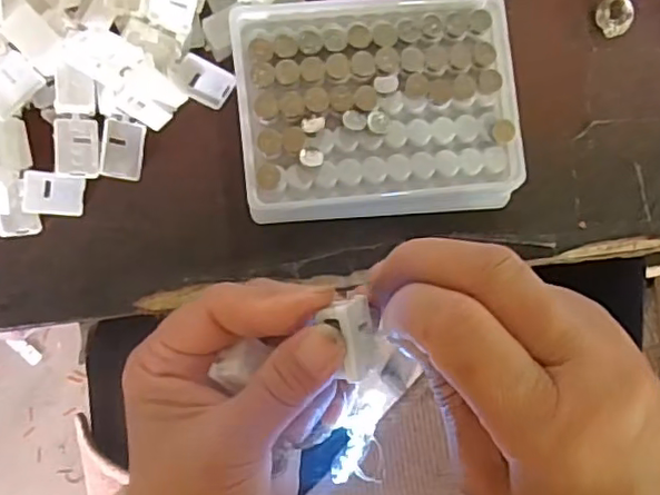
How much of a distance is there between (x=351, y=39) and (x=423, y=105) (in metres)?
0.045

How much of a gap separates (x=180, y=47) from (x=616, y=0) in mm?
226

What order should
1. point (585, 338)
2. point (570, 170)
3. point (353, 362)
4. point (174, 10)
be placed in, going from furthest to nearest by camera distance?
point (570, 170)
point (174, 10)
point (353, 362)
point (585, 338)

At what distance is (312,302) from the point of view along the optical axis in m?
0.222

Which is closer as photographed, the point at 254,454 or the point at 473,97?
the point at 254,454

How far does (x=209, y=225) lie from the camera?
33.0 cm

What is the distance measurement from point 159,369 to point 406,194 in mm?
143

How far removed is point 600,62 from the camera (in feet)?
1.169

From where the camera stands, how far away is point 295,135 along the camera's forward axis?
0.985 ft

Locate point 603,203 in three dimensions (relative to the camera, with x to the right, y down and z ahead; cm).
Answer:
(14.4, -2.3, 34.8)

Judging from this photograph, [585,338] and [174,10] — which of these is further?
[174,10]

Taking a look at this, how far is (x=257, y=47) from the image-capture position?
30.1 cm

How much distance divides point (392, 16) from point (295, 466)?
210mm

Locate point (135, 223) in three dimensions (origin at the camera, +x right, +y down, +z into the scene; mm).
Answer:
(-96, -12, 325)

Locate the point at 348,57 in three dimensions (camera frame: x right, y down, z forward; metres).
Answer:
(0.009, -0.087, 0.305)

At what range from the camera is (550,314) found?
182mm

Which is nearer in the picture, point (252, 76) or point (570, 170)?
point (252, 76)

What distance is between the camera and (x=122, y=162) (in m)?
0.320

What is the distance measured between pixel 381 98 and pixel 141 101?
111mm

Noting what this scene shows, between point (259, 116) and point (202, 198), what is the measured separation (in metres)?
0.056

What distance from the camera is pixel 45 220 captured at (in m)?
0.317

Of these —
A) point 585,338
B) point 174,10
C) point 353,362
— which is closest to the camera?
point 585,338

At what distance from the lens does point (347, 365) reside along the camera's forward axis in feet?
0.713
